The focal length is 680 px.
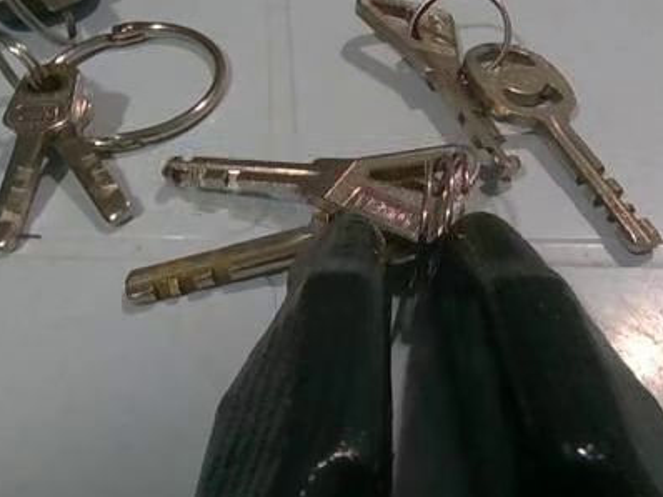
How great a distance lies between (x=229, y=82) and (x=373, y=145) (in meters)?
0.034

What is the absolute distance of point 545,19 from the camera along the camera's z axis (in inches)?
5.66

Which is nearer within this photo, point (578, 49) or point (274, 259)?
point (274, 259)

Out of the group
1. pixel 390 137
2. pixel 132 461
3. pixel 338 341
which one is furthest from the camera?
pixel 390 137

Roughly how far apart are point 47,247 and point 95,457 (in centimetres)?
3.9

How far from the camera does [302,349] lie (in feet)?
0.232

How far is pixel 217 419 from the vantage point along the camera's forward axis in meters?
0.075

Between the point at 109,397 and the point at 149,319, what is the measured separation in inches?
0.52

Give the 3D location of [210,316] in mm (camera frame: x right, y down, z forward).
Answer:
(-18, 10, 104)

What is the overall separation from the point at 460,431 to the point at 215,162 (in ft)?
0.206

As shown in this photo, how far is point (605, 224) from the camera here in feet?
0.367

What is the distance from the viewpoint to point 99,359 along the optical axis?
3.96 inches

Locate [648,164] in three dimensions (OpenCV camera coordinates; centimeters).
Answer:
(5.8, -1.5, 11.9)

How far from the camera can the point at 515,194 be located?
11.6cm

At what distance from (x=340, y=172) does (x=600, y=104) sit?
0.177 feet

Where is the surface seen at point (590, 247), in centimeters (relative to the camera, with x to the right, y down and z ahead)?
(4.3, 0.0, 10.9)

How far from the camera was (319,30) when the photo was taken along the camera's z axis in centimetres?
14.3

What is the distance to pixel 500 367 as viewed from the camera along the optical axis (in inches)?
2.77

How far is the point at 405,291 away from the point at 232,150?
4.1 cm

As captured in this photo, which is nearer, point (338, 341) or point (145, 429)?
point (338, 341)

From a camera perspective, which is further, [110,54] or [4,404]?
[110,54]

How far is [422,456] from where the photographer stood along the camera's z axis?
0.090 metres

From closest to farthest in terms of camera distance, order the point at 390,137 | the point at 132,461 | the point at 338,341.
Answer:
1. the point at 338,341
2. the point at 132,461
3. the point at 390,137
